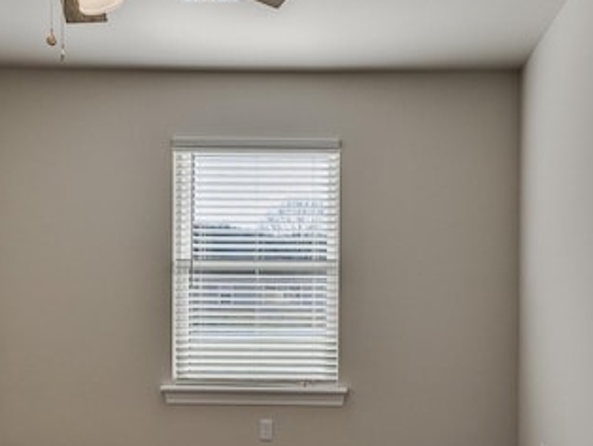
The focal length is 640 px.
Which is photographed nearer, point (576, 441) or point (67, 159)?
point (576, 441)

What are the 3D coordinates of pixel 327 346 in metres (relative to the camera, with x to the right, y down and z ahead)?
(0.19, 0.75, 3.82)

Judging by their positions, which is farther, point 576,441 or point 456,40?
point 456,40

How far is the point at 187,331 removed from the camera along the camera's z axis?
3.84m

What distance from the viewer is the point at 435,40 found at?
3.48m

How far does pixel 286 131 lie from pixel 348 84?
468 millimetres

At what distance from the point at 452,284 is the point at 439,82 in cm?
121

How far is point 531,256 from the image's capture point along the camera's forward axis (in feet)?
11.6

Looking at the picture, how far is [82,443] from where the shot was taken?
378 cm

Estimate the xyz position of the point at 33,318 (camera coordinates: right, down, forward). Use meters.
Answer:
(-1.60, 0.59, 3.86)

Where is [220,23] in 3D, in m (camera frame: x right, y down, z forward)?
(-0.38, -0.97, 3.28)

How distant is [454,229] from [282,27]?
60.2 inches

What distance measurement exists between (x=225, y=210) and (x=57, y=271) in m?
1.08

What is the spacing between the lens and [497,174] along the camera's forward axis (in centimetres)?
388

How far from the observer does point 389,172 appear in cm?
390

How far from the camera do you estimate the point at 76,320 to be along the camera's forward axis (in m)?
3.86

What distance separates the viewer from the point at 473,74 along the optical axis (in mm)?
3941

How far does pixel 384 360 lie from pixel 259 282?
0.88m

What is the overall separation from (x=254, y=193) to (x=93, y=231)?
3.28ft

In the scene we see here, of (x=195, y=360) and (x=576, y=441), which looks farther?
(x=195, y=360)

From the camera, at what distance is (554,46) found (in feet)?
10.4
